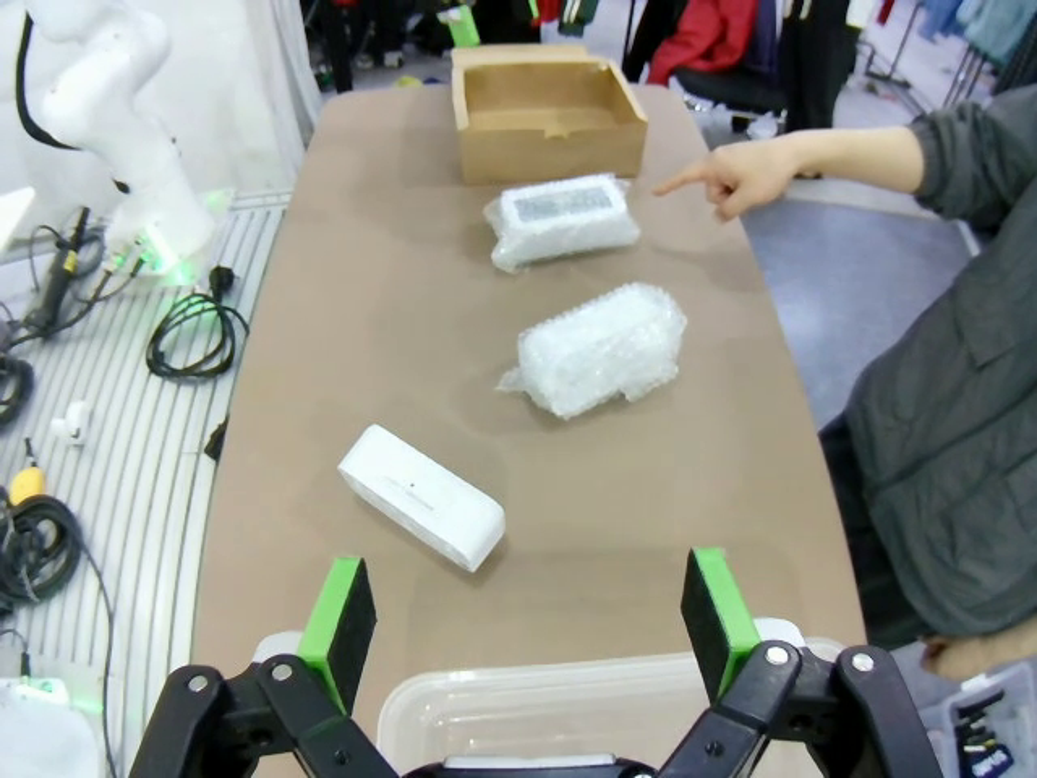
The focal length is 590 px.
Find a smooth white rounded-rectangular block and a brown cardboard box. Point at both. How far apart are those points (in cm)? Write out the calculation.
Smooth white rounded-rectangular block: at (433, 503), depth ≈ 43.7 cm
Brown cardboard box: at (541, 112), depth ≈ 84.2 cm
Difference across the image ≈ 53.3 cm
Depth difference = 84.2 - 43.7 = 40.5 cm
Straight-line distance = sqrt(difference across the image^2 + depth difference^2) = sqrt(53.3^2 + 40.5^2) = 66.9 cm
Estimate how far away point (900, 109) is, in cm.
273.9
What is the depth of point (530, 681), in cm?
34.7
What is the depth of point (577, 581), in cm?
47.7
